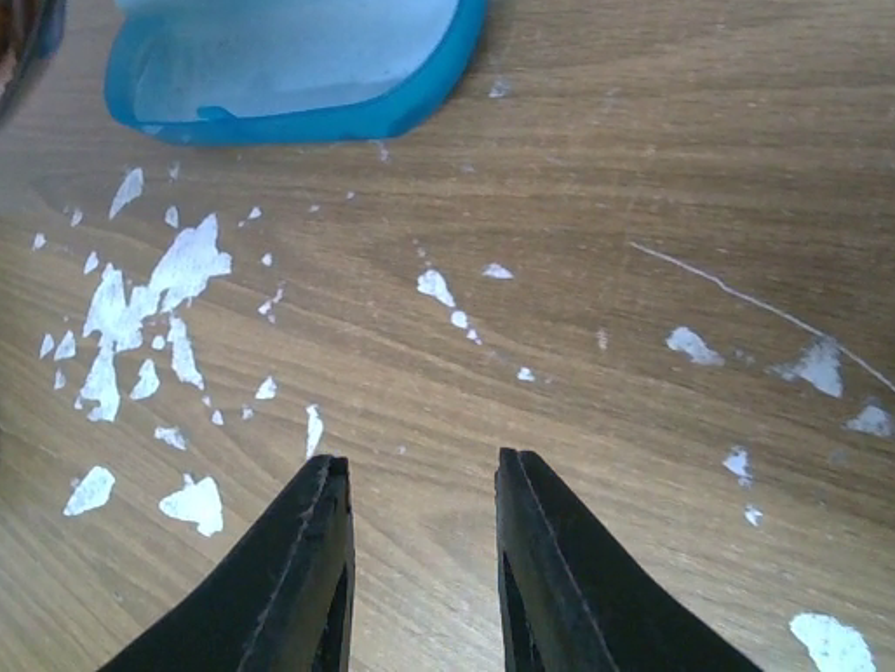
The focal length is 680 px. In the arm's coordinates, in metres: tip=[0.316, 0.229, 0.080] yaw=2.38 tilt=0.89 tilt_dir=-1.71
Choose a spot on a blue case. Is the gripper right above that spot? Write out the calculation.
Blue case: pixel (300, 2)
Spot straight below the gripper: (605, 462)
Offset right in the image ≈ -0.086 m
Offset up in the image ≈ 0.140 m
Image right, in the arm's axes = (cos(yaw), sin(yaw)) = (cos(2.38), sin(2.38)) = (-0.724, 0.690)
Image up, in the arm's axes = (-sin(yaw), cos(yaw)) = (-0.690, -0.724)
Move = offset right * image right + offset up * image up = -0.086 * (-0.724, 0.690) + 0.140 * (-0.690, -0.724) = (-0.034, -0.161) m
Target = tip + move = (0.316, 0.229) + (-0.034, -0.161) = (0.282, 0.068) m
Distance to move = sqrt((-0.034)^2 + (-0.161)^2) = 0.165 m
Lined up (within 0.02 m)? 0.165 >= 0.02, so no
